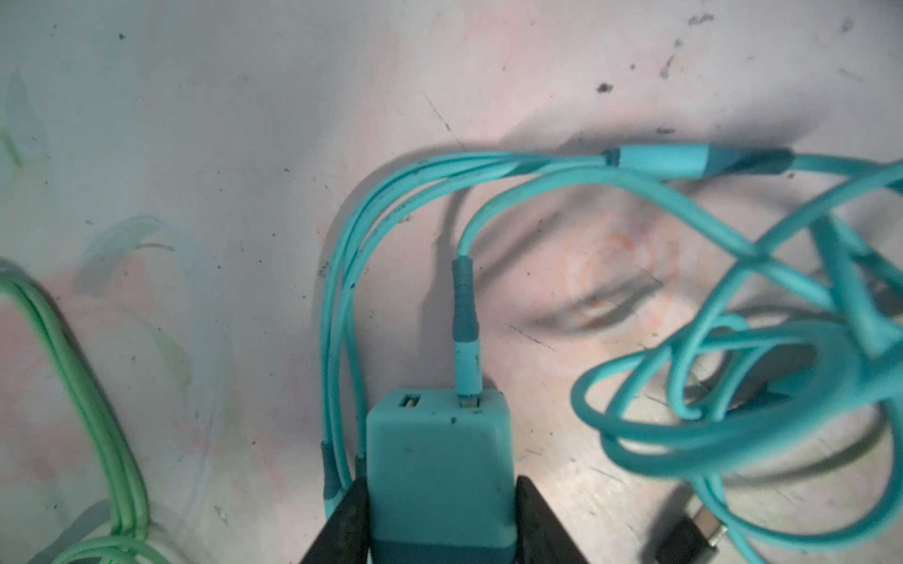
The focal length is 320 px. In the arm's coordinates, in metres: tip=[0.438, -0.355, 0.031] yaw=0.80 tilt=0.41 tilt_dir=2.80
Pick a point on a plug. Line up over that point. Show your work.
Plug: at (438, 454)
Going straight down, the gripper lands at: (436, 491)
Gap right in the image ≈ 0.003 m
Gap up in the image ≈ 0.018 m
Image right, in the arm's axes = (cos(yaw), sin(yaw)) = (cos(0.80), sin(0.80)) = (0.697, 0.717)
Image up, in the arm's axes = (-sin(yaw), cos(yaw)) = (-0.717, 0.697)
Move = gap right × image right + gap up × image up = 0.003 × (0.697, 0.717) + 0.018 × (-0.717, 0.697) = (-0.011, 0.015) m
Goal = tip + move = (0.438, -0.355) + (-0.011, 0.015) = (0.427, -0.340) m
Length of the move = √((-0.011)² + 0.015²) = 0.019 m
Lined up before moving (within 0.02 m)? 0.019 < 0.02, so yes
